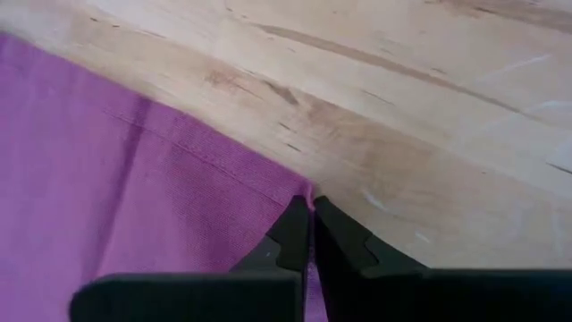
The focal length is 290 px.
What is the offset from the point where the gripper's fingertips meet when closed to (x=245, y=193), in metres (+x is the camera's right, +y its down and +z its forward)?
(-0.026, -0.006, 0.011)

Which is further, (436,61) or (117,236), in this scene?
(117,236)

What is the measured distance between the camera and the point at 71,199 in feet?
0.514

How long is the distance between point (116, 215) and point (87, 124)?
50 millimetres

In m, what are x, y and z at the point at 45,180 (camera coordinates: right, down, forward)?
(-0.135, 0.010, 0.163)

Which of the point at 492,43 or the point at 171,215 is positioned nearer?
the point at 492,43

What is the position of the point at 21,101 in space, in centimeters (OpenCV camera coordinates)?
(-15.3, -3.5, 16.8)

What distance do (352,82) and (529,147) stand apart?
5.8 centimetres

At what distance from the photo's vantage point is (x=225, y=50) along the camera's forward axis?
0.122 m

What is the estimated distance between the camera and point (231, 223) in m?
0.122

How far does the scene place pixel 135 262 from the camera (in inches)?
5.57

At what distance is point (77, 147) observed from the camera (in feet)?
0.506

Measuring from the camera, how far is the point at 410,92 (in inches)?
3.89

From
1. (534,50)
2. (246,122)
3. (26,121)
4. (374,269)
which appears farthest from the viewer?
(26,121)

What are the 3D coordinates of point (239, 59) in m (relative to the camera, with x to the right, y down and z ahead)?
(-0.018, -0.043, 0.120)

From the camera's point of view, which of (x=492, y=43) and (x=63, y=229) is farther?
(x=63, y=229)

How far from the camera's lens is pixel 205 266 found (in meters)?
0.127

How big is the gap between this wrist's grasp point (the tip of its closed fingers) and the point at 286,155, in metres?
0.024

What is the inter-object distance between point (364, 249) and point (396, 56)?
0.069 meters

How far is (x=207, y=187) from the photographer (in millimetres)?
126

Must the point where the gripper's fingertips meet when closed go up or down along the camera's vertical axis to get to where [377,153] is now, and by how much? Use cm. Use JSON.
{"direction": "up", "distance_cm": 2.2}

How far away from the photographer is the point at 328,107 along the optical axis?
0.108 m

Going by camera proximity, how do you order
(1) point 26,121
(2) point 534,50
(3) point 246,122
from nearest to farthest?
(2) point 534,50, (3) point 246,122, (1) point 26,121

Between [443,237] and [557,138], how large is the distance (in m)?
0.044

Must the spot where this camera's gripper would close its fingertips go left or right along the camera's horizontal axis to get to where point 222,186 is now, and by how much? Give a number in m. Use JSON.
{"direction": "left", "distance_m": 0.036}

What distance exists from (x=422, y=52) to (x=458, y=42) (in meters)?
0.011

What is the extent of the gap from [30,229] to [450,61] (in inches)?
8.96
